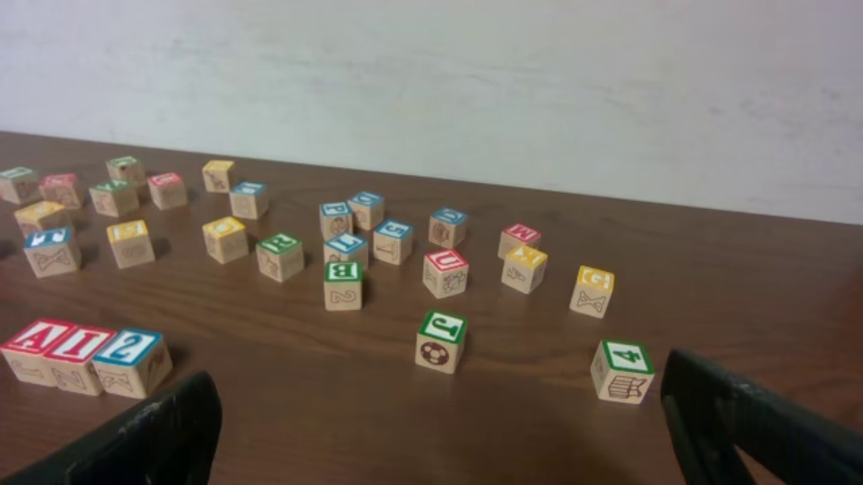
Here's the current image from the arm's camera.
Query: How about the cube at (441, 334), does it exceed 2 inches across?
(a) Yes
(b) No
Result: b
